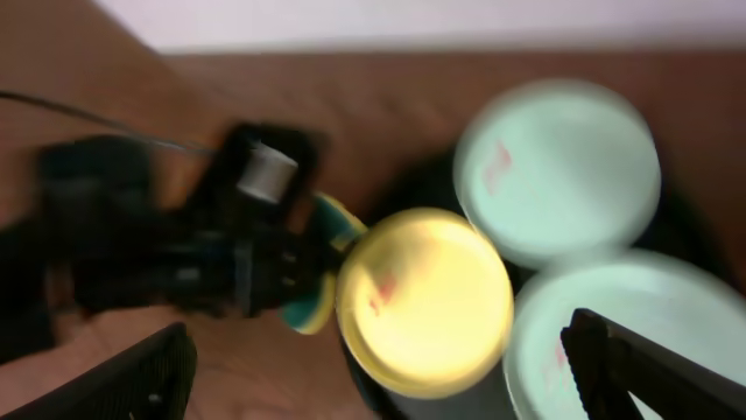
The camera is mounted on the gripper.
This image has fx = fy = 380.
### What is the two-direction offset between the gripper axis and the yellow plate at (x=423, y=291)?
It's 0.06 metres to the right and 0.18 metres down.

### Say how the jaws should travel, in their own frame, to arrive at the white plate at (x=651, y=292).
Measured from the fingertips in the gripper frame, the white plate at (x=651, y=292) lies 0.24 metres to the right, 0.12 metres down and 0.19 metres forward.

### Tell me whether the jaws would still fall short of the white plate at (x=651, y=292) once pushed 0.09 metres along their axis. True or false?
True.

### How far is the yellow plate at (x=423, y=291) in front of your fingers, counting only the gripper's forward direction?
Around 0.26 metres forward.

